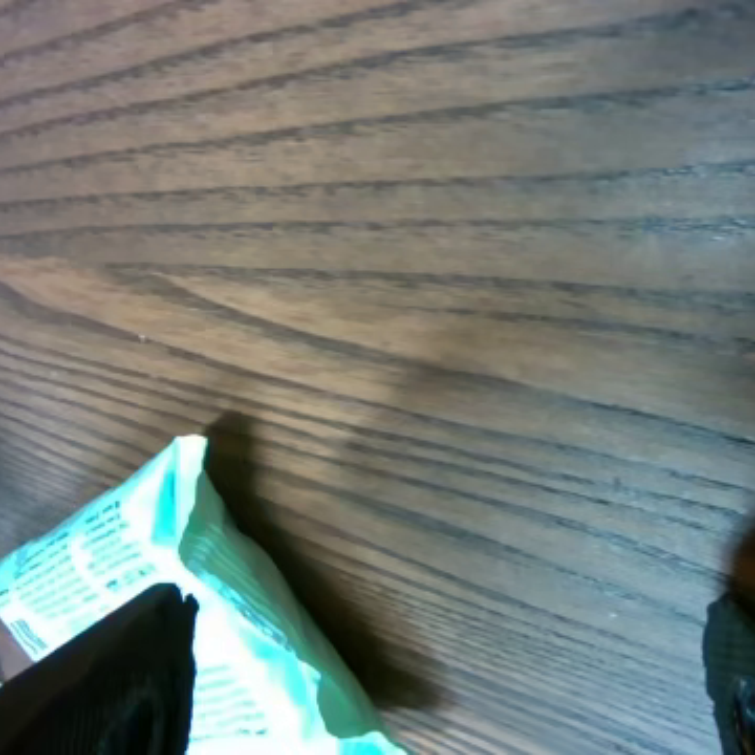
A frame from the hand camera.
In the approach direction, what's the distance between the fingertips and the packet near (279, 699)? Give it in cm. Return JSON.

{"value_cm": 1.9}

